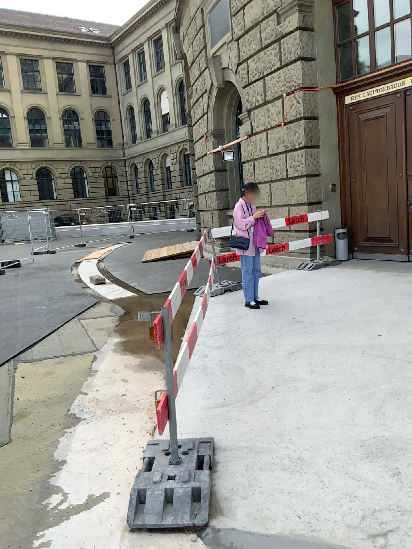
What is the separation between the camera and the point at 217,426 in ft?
10.1

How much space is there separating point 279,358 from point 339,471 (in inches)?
67.5

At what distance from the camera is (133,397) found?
152 inches

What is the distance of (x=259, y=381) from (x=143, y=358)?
5.23 feet

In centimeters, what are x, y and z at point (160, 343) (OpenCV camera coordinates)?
(-25, 38, 245)

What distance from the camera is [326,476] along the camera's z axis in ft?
8.09

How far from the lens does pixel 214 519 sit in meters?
2.22

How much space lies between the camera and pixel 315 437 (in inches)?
112

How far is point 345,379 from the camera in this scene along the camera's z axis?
361cm

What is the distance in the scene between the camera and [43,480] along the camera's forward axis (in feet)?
8.91

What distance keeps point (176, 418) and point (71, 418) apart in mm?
929

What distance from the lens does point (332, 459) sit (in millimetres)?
2613

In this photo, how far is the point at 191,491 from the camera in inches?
90.0

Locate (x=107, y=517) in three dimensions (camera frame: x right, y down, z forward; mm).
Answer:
(-505, 1238, 2318)

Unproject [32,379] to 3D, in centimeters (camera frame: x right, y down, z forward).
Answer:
(-178, 109, 464)
